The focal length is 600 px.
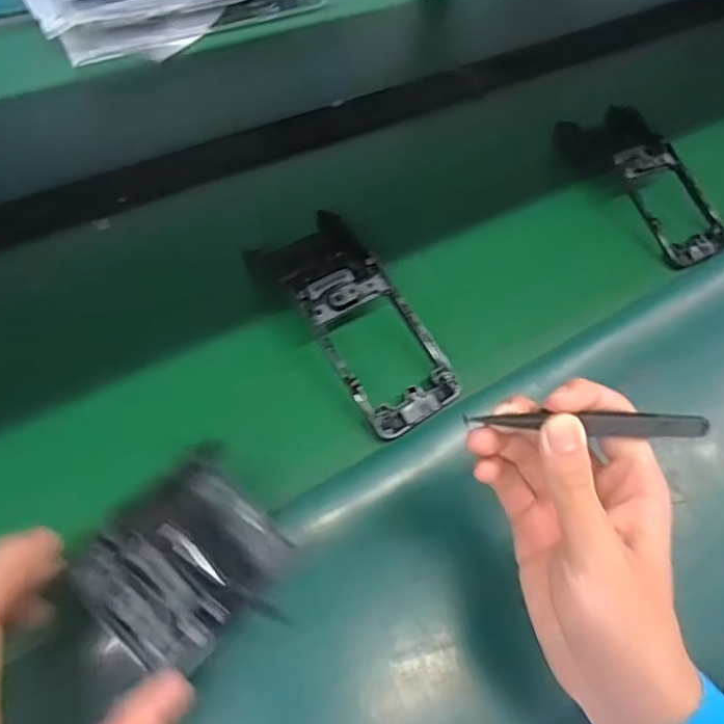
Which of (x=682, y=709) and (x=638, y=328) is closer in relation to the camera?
(x=682, y=709)

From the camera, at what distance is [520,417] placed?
28.2 centimetres

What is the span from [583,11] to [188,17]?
0.775 metres

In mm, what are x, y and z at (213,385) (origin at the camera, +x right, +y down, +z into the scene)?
(-149, 23, 600)

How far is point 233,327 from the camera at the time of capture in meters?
0.602

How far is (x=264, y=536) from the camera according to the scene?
0.343 meters

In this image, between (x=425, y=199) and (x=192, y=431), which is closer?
(x=192, y=431)

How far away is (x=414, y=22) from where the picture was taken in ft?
3.249

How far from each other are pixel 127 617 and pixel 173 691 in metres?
0.038

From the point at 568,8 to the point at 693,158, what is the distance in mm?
495

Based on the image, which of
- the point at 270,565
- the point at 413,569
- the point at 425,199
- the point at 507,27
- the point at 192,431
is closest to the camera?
the point at 270,565

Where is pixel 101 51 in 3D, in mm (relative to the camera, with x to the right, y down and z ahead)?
(-281, -335, 619)

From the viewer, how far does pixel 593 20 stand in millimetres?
1077

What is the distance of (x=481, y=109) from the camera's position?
653 millimetres

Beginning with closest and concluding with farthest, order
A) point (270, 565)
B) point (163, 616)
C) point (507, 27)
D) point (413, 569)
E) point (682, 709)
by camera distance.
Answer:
point (682, 709) < point (163, 616) < point (270, 565) < point (413, 569) < point (507, 27)

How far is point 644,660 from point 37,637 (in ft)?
0.867

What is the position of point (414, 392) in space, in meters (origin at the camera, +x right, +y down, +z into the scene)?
(0.036, 0.020, 0.414)

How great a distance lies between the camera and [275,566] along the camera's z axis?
33.5cm

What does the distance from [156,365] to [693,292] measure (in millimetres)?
469

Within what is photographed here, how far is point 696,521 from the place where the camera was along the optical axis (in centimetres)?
38.9

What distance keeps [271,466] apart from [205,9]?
0.522 metres

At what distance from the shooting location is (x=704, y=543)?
15.08 inches

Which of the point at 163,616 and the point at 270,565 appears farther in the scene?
the point at 270,565
